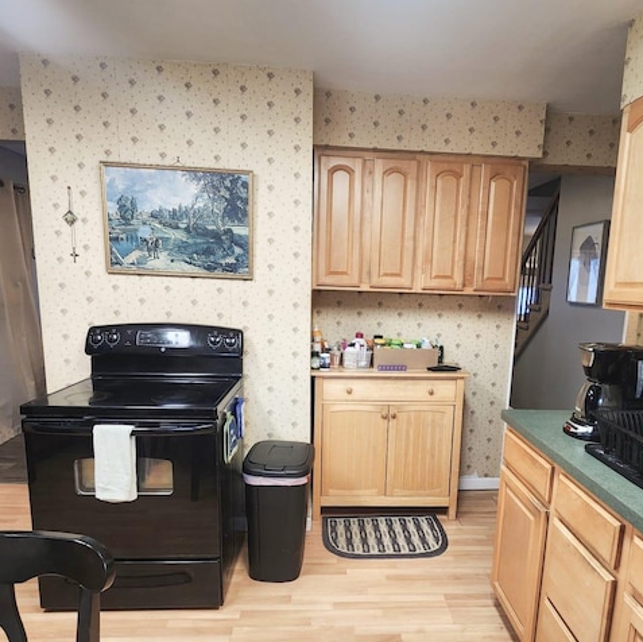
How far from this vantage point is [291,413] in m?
2.66

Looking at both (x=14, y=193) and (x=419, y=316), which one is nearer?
(x=419, y=316)

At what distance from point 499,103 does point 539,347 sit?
2.34 metres

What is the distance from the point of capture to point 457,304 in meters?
3.11

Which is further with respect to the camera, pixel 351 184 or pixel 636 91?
pixel 351 184

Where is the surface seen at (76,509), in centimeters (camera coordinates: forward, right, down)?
(188, -100, 77)

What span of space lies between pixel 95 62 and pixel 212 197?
0.86 metres

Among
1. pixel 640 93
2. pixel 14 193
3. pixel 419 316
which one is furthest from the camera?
pixel 14 193

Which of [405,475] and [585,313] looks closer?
[405,475]

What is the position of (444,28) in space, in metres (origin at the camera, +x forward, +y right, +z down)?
(2.07, 0.53, -1.24)

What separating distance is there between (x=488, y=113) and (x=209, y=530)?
108 inches

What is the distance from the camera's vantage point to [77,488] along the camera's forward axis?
1875 mm

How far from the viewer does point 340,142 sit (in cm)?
284

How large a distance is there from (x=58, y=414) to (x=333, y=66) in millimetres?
2110

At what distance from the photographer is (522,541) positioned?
1.64 meters

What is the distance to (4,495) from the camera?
3.02 meters

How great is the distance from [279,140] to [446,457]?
2.03 m

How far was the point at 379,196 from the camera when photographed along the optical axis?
9.13ft

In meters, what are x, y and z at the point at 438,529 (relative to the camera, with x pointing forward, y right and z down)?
(2.62, 0.70, 1.24)

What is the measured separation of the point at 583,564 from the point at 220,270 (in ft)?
6.94

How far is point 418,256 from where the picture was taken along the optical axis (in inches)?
110

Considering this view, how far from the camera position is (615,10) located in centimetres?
185

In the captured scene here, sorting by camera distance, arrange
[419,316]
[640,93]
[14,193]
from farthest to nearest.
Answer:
[14,193] > [419,316] > [640,93]
